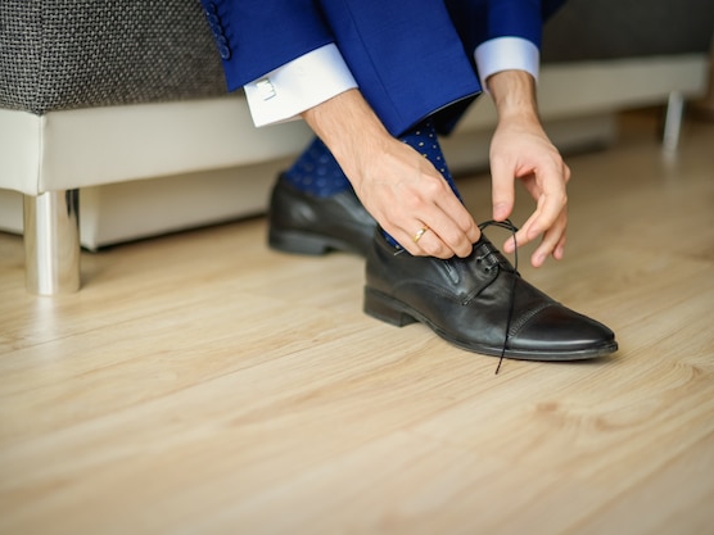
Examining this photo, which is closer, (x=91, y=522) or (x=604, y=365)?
(x=91, y=522)

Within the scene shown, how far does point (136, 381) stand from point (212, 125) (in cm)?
47

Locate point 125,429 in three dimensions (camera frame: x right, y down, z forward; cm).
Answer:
(-18, 13, 71)

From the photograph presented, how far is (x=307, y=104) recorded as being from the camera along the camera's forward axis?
89cm

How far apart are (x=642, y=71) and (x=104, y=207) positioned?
1452mm

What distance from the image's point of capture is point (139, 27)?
101cm

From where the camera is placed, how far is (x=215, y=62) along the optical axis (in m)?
1.13

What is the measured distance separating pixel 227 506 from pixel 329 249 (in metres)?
0.72

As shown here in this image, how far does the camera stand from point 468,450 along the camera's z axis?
0.69 m

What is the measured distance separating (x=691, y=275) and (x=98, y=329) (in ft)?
2.46

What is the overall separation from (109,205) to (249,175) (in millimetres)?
264

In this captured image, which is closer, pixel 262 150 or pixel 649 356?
pixel 649 356

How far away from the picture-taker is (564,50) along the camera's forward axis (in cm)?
186

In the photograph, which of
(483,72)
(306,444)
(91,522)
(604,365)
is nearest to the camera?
(91,522)

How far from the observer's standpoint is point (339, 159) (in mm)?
898

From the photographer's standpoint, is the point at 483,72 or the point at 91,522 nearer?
the point at 91,522

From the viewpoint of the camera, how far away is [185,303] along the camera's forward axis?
1.05 m

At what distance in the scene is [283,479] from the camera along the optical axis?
64 centimetres

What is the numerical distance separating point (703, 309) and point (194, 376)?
591 millimetres

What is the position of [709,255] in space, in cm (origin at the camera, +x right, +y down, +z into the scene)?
(50, -2, 129)

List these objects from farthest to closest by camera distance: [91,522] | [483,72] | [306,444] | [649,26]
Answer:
[649,26], [483,72], [306,444], [91,522]

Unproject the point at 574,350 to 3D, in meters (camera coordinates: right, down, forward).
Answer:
(0.20, 0.08, 0.85)

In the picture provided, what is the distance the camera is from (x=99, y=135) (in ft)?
3.41
